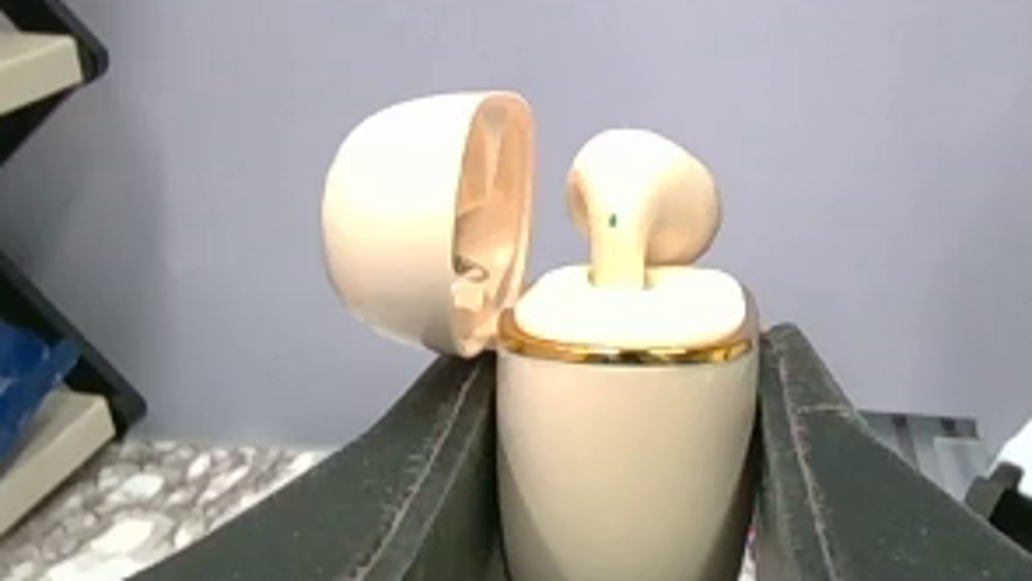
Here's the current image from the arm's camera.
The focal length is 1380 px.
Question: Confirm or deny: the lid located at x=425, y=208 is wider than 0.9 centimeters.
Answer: yes

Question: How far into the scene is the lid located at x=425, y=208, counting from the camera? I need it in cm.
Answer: ~12.3 centimeters

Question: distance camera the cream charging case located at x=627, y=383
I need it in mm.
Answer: ~119 millimeters

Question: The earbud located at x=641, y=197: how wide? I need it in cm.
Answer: ~1.4 centimeters

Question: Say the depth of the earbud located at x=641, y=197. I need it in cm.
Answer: ~13.1 centimeters

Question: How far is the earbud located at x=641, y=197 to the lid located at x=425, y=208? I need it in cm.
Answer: ~2.1 centimeters

